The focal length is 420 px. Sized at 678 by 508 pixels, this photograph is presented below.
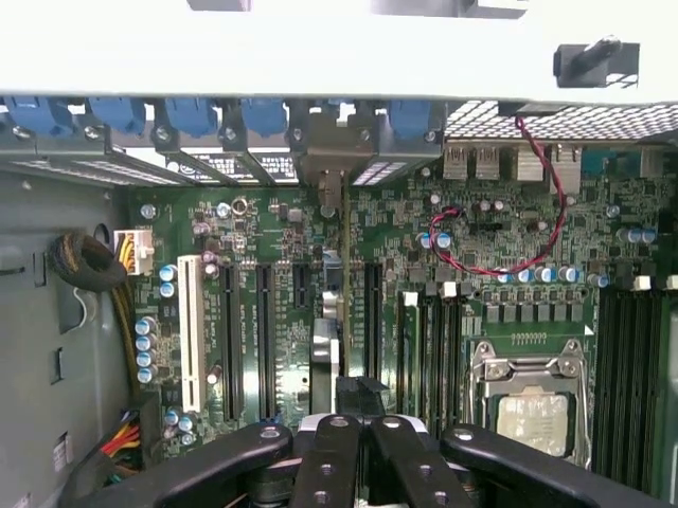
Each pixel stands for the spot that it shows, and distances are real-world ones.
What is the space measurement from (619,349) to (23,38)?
30.6 cm

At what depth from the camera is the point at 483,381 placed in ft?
0.81

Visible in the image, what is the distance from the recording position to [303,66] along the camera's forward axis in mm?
85

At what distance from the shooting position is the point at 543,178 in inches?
8.55

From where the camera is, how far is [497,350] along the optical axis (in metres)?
0.25

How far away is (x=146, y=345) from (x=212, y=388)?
4.4 cm

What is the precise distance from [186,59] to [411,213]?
0.570 feet

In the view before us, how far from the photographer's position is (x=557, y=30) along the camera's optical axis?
0.291ft

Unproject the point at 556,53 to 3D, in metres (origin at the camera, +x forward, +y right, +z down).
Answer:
(0.089, 0.047, -0.044)

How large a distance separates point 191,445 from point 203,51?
0.23 m

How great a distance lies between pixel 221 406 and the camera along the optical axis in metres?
0.24

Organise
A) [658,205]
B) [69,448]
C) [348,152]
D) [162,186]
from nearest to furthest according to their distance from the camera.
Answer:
[348,152]
[69,448]
[162,186]
[658,205]

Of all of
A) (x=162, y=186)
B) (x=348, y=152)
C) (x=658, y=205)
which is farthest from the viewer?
(x=658, y=205)

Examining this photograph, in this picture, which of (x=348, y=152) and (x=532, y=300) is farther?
(x=532, y=300)

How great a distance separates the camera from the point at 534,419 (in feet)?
0.81

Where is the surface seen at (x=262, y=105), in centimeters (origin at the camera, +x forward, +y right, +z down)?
(11.3, -2.1, -4.2)

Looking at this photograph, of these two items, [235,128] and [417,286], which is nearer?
[235,128]

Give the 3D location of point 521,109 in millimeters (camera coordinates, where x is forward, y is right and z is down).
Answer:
(106, 47, -38)

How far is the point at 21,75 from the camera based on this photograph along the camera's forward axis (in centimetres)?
8.2

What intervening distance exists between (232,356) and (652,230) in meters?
0.26

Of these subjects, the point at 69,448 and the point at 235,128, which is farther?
the point at 69,448

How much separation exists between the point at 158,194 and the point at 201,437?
142 millimetres

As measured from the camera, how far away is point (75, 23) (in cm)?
8.1
